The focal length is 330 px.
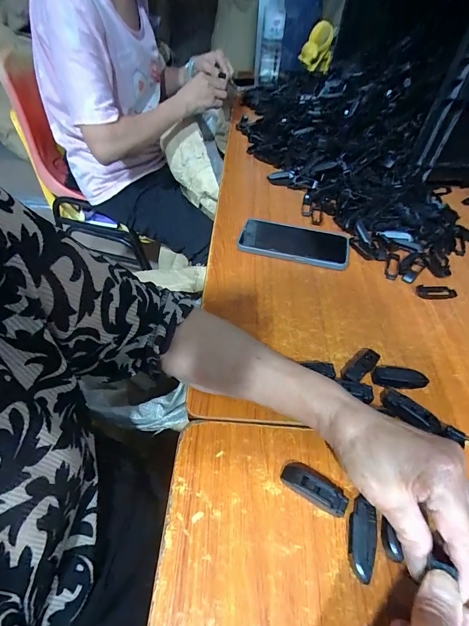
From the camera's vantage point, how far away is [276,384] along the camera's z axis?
287mm

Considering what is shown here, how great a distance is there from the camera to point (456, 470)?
215mm

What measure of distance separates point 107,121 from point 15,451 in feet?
2.038

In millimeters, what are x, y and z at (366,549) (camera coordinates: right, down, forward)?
(102, 183, 252)

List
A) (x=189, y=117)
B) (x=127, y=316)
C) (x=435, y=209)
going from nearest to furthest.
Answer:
(x=127, y=316), (x=435, y=209), (x=189, y=117)

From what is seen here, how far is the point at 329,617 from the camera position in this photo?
0.772 ft

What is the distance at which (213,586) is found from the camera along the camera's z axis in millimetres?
244

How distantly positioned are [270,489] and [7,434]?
0.208 meters

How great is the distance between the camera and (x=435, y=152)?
0.583m

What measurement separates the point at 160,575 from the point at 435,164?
0.721 meters

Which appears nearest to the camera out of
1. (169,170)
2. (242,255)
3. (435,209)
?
(242,255)

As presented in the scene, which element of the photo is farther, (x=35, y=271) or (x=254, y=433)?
(x=254, y=433)

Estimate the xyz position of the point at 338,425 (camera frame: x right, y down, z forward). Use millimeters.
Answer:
(84, 91, 263)

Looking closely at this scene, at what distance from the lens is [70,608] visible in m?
0.261

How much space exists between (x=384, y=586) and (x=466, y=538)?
82mm

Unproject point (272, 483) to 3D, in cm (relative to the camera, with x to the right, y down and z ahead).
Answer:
(3.3, 15.0, 28.9)

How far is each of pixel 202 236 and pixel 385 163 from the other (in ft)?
1.390

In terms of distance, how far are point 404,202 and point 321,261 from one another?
190mm

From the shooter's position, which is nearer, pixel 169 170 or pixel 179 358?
pixel 179 358

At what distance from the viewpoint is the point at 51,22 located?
0.576m

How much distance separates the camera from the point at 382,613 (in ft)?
0.780

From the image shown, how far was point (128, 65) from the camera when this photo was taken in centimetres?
65.9

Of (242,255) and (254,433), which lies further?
(242,255)
